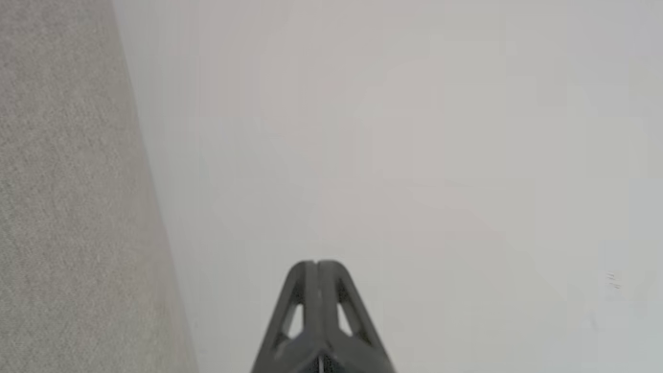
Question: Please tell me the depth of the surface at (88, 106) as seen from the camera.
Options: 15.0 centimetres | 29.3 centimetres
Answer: 29.3 centimetres

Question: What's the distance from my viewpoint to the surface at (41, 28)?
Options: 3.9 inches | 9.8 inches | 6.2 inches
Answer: 9.8 inches

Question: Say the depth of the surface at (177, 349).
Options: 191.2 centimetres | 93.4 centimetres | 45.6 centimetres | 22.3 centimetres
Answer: 45.6 centimetres

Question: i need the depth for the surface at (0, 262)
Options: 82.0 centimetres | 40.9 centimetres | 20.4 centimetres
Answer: 20.4 centimetres

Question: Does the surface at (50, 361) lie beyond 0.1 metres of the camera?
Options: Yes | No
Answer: Yes

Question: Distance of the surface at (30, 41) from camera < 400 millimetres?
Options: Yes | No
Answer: Yes

